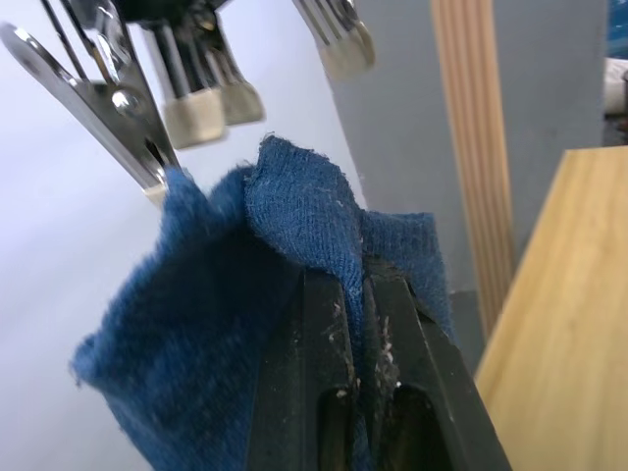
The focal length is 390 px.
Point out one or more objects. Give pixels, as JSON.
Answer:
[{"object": "metal clip", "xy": [108, 108]}]

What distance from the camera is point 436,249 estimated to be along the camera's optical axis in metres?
0.113

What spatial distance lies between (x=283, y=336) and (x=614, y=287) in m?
0.288

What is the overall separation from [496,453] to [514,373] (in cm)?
21.3

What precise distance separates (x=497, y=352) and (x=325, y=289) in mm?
222

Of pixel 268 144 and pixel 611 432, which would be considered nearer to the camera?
pixel 268 144

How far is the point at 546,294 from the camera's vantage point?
10.86 inches

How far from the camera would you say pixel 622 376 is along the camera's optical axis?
214 mm

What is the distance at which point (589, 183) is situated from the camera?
366 mm

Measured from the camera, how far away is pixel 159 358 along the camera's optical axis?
7.5 cm

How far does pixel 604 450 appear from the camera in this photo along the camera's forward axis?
18.8 centimetres

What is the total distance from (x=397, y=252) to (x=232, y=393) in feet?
0.190

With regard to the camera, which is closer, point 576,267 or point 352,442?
point 352,442

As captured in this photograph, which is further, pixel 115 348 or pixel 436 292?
pixel 436 292

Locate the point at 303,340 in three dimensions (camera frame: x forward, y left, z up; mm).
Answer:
(64, 1, -18)

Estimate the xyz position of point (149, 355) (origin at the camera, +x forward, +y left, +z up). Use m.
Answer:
(0.074, 0.031, -0.023)

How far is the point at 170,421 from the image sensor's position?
7.7cm

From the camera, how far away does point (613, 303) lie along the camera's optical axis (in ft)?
0.821
